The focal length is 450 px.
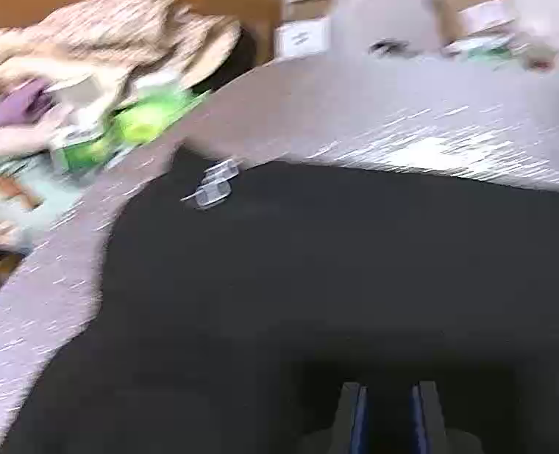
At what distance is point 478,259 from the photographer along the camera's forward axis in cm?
19.2

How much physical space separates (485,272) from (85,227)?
0.815 ft

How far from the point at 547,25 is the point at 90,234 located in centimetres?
137.7

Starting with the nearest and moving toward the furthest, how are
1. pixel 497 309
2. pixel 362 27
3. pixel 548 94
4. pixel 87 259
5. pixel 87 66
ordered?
pixel 497 309, pixel 87 259, pixel 548 94, pixel 87 66, pixel 362 27

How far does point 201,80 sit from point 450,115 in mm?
515

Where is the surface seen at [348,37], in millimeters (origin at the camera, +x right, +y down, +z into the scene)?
(196, -628, 1389)

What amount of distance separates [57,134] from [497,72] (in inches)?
24.74

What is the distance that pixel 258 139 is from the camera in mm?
351

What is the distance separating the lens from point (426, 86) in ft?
1.35

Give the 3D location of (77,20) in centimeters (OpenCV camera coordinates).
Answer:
(-40.5, -39.2, 74.0)

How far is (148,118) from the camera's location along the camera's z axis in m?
0.68

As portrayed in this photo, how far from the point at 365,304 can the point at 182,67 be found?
664 mm

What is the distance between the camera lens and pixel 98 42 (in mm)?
704

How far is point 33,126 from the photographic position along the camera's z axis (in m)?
0.71

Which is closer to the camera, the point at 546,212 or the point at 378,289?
the point at 378,289

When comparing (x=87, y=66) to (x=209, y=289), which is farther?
(x=87, y=66)

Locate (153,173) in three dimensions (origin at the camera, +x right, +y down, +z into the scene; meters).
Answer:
(-0.096, -0.041, 0.332)

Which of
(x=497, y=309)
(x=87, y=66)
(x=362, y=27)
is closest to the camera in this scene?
(x=497, y=309)

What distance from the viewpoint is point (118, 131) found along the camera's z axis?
2.317 ft

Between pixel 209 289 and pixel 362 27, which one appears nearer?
pixel 209 289

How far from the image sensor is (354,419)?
91mm

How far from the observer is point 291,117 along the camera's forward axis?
0.38 meters

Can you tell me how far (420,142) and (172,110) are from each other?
1.525ft
